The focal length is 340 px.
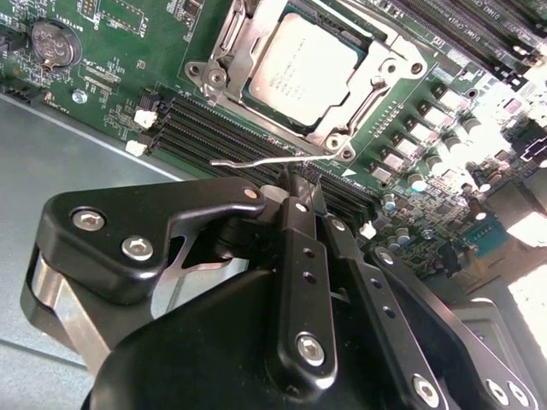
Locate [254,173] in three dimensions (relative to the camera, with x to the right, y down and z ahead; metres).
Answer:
(-0.011, -0.018, 0.208)

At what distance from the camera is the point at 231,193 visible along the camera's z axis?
0.109 m

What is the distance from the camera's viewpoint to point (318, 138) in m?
0.181

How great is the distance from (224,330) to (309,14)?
0.452 ft

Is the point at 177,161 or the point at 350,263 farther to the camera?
the point at 177,161

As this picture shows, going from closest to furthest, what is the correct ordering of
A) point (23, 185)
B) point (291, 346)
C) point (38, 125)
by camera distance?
1. point (291, 346)
2. point (23, 185)
3. point (38, 125)

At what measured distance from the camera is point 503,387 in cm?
8.0

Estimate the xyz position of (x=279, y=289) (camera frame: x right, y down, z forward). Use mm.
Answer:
(1, 20, 79)

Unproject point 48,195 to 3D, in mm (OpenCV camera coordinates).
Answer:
(-107, -4, 160)

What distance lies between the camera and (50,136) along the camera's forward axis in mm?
184

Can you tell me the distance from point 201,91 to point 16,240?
109 millimetres

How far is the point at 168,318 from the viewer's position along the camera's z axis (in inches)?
2.57

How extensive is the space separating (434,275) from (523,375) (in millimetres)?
88

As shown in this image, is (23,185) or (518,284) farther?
(518,284)

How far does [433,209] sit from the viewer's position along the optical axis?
0.213 m

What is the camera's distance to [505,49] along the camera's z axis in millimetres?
148

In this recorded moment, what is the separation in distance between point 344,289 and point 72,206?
72 mm

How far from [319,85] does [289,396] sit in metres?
0.139

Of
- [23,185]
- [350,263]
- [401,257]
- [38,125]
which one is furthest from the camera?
[401,257]

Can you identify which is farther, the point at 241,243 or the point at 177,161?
the point at 177,161

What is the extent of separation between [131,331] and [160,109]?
0.137m

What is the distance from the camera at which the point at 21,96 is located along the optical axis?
0.606ft

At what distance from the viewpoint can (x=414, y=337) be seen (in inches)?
3.06
